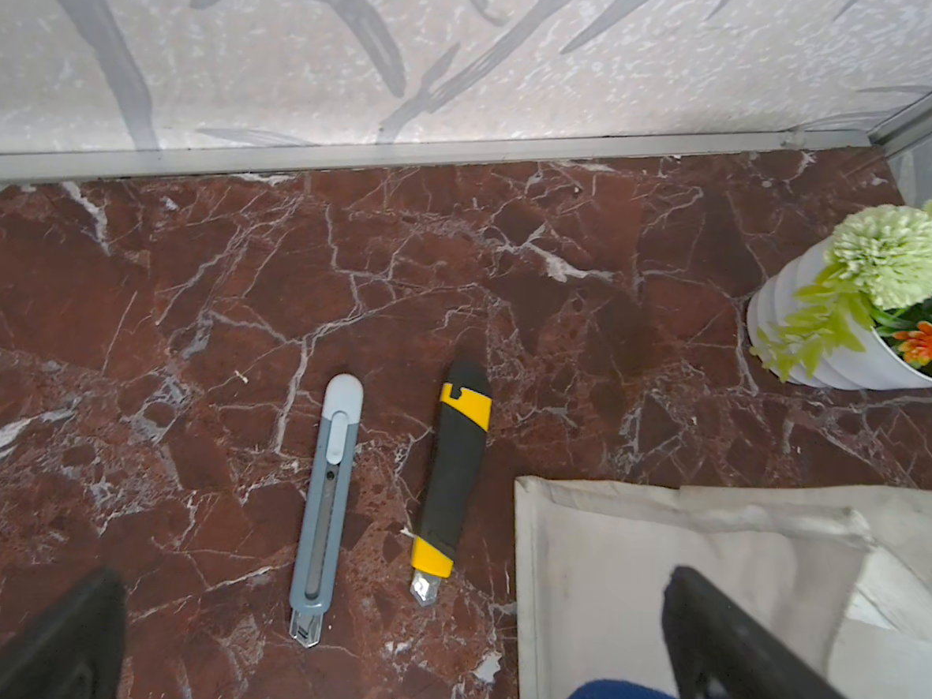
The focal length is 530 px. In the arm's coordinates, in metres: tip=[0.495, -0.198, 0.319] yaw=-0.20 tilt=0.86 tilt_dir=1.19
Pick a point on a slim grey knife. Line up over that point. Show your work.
Slim grey knife: at (328, 505)
Where the gripper would land: (312, 541)
Offset right in the picture ≈ 0.011 m
Offset up in the picture ≈ 0.022 m
Picture right, in the arm's axes = (cos(yaw), sin(yaw)) = (cos(-0.20), sin(-0.20)) = (0.980, -0.199)
Picture up, in the arm's axes = (-sin(yaw), cos(yaw)) = (0.199, 0.980)
Move = offset right × picture right + offset up × picture up = 0.011 × (0.980, -0.199) + 0.022 × (0.199, 0.980) = (0.015, 0.019) m
Target = tip + move = (0.495, -0.198) + (0.015, 0.019) = (0.510, -0.179) m
Distance to move = √(0.015² + 0.019²) = 0.024 m
Already lined up (within 0.02 m)? 0.024 ≥ 0.02, so no
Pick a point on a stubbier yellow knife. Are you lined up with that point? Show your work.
Stubbier yellow knife: at (452, 472)
Where the gripper would land: (312, 541)
Offset right in the picture ≈ 0.099 m
Offset up in the picture ≈ 0.041 m
Picture right, in the arm's axes = (cos(yaw), sin(yaw)) = (cos(-0.20), sin(-0.20)) = (0.980, -0.199)
Picture up, in the arm's axes = (-sin(yaw), cos(yaw)) = (0.199, 0.980)
Move = offset right × picture right + offset up × picture up = 0.099 × (0.980, -0.199) + 0.041 × (0.199, 0.980) = (0.105, 0.020) m
Target = tip + move = (0.495, -0.198) + (0.105, 0.020) = (0.600, -0.178) m
Distance to move = √(0.105² + 0.020²) = 0.107 m
Lined up (within 0.02 m)? 0.107 ≥ 0.02, so no
